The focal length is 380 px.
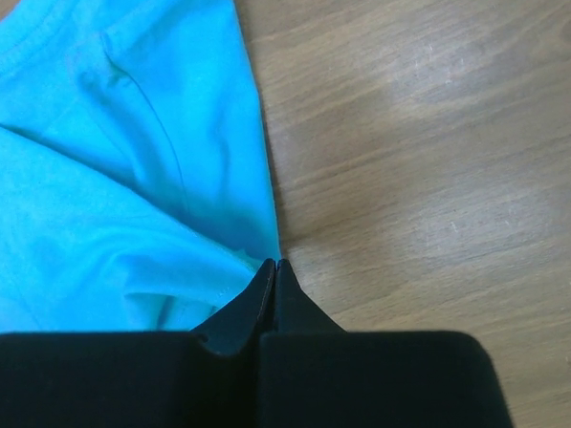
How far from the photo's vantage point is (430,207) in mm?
171

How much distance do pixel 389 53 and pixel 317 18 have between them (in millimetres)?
34

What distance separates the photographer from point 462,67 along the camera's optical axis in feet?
0.51

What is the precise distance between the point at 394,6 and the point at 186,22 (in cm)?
8.7

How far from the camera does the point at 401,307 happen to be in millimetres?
185

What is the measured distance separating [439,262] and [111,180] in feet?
0.54

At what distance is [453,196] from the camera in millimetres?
167

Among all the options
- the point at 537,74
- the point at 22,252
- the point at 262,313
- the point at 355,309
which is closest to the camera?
the point at 262,313

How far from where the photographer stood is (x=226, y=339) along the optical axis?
75mm

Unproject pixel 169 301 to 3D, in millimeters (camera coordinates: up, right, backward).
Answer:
(-47, -62, -200)

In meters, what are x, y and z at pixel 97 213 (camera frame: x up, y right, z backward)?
(0.000, -0.096, -0.192)

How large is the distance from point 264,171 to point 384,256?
2.77 inches

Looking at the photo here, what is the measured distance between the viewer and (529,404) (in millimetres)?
187

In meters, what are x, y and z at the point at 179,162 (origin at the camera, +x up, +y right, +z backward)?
(0.024, -0.051, -0.181)

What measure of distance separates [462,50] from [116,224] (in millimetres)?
179

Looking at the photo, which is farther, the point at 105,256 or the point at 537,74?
the point at 105,256

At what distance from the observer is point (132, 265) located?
0.19 meters

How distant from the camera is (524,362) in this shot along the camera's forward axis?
0.18 metres

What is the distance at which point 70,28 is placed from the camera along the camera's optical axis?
0.17 meters

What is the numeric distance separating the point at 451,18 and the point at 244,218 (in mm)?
124

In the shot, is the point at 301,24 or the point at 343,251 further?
the point at 343,251

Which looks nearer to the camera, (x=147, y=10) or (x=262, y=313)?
(x=262, y=313)

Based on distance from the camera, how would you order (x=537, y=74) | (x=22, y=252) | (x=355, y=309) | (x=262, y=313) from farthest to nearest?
1. (x=22, y=252)
2. (x=355, y=309)
3. (x=537, y=74)
4. (x=262, y=313)
